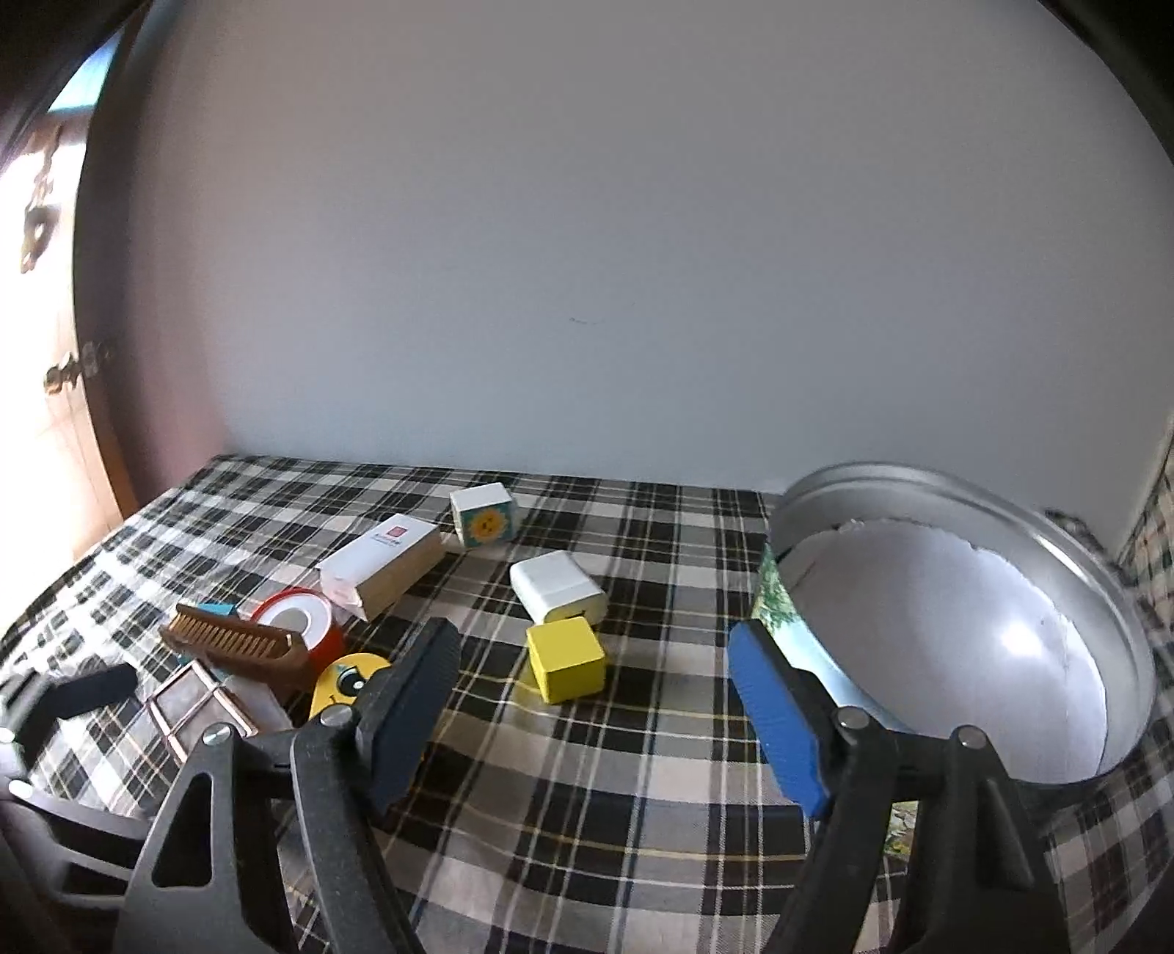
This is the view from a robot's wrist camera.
Look at the yellow cube at [569, 660]: is the brown comb to its left or its right in the photo?
A. left
B. right
A
Given the white box at [552, 588], is the brown comb left or right of it in the image?
A. right
B. left
B
If the robot picked up the yellow face toy, would it need to carry it left or right to reach the white box at [552, 588]?
A. right
B. left
A
